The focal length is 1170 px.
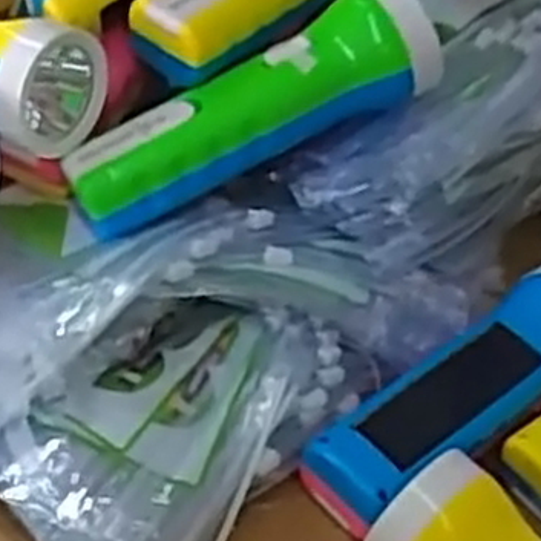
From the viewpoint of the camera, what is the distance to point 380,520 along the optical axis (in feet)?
1.44

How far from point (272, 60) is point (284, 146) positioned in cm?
3.7

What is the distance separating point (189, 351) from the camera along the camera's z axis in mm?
486

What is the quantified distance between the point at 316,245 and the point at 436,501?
5.03 inches

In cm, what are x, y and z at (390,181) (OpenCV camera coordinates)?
(5.1, -3.8, 50.4)

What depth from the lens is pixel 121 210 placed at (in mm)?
477

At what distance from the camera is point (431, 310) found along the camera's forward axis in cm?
52.6

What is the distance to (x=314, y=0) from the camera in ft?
1.64

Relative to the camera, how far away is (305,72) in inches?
19.19

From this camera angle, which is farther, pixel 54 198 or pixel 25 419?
pixel 54 198

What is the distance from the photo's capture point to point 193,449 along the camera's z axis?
1.500 ft

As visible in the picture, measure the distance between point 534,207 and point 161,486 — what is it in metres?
0.27

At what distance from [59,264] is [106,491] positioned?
94 mm

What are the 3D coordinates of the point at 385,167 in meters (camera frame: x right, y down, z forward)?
(0.049, -0.044, 0.503)

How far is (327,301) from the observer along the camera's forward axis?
49.2 centimetres

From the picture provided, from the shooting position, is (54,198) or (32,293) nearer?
(32,293)

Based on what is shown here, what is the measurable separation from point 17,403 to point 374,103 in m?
0.19

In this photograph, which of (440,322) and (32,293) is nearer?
(32,293)

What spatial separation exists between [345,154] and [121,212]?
10.0 cm

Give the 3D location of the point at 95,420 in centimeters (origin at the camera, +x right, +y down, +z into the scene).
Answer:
(-6.9, 5.9, 45.7)

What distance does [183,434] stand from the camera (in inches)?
18.10
